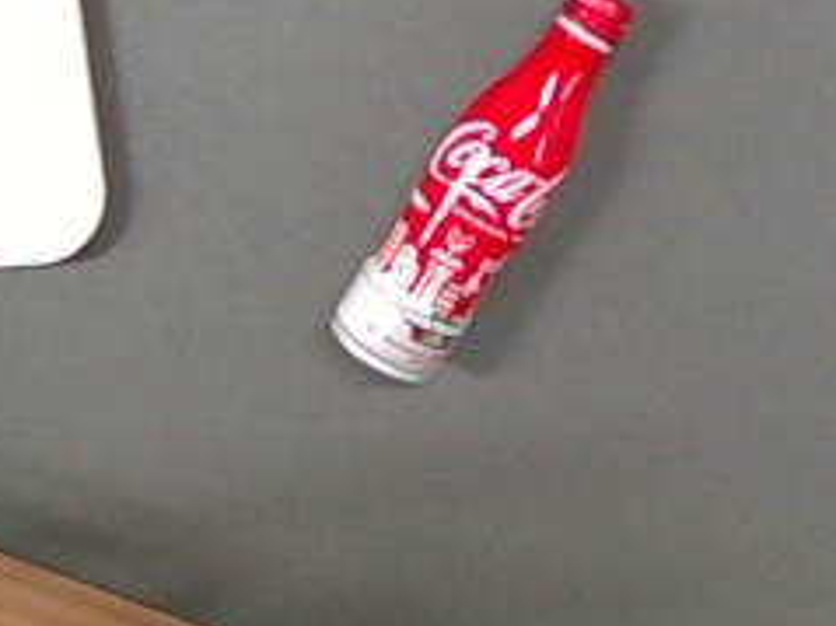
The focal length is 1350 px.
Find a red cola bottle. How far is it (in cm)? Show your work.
Location: (494, 180)
Edge pixels: (437, 144), (540, 212)
Span in the image = √((540 − 437)² + (212 − 144)²) = 123 px
Actual span ≈ 5.3 cm
Depth = focal length × actual span / span in the image = 1350 × 5.3 / 123 = 58.2 cm
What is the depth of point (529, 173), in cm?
57.6
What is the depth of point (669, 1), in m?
0.603
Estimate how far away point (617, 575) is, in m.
0.643
